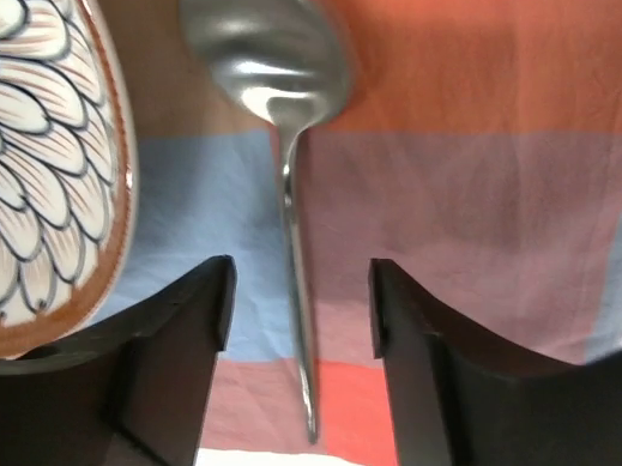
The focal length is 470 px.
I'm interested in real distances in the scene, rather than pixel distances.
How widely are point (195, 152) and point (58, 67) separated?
4.5cm

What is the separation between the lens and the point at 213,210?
6.29 inches

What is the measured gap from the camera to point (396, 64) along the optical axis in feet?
0.401

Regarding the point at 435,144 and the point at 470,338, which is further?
the point at 435,144

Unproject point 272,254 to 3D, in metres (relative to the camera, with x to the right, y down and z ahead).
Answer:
(-0.014, 0.007, 0.168)

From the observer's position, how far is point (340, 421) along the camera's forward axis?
0.709 ft

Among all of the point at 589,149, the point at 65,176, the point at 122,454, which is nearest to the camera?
the point at 122,454

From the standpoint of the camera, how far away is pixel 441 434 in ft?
0.239

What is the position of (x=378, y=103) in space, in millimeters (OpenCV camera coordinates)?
(19, -36, 129)

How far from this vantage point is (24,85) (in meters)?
0.140

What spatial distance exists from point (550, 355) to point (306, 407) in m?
0.105

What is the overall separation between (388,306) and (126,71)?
0.328 ft

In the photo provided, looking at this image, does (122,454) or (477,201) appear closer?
(122,454)

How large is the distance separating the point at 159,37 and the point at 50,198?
0.071m

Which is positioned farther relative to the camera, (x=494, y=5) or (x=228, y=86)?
(x=228, y=86)

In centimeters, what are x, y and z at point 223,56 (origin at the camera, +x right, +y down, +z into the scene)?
(-2.3, -4.7, 12.4)

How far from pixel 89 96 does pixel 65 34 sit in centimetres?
1.7

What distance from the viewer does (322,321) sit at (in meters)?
0.183

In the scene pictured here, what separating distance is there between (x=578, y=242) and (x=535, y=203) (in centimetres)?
2.0

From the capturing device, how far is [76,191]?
0.505 ft

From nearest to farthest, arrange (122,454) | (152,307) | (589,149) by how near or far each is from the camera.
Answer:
(122,454) < (152,307) < (589,149)

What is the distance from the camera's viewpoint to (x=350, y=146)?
0.453ft

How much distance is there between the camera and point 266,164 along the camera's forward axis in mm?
146
